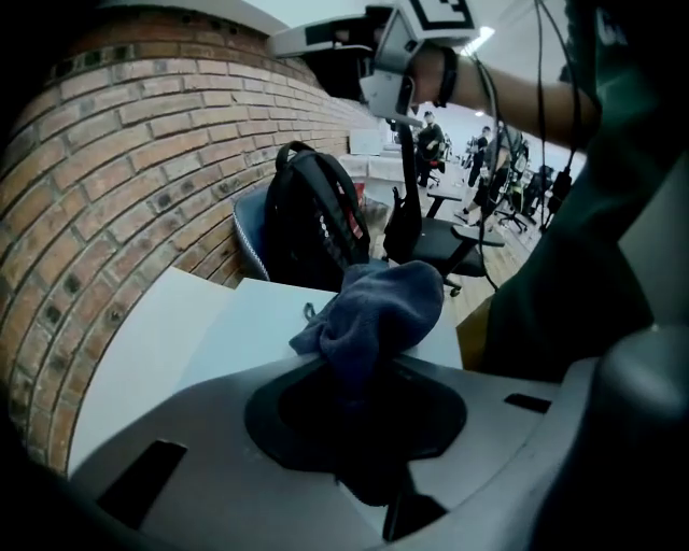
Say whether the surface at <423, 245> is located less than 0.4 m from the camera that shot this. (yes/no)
no
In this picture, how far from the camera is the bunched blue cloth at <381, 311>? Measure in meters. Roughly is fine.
It's roughly 0.09 m from the lens.
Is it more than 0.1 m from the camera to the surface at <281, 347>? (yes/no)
yes
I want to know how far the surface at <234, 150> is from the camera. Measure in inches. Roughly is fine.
About 15 in from the camera.
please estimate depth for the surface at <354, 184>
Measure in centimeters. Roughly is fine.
The depth is 132 cm.
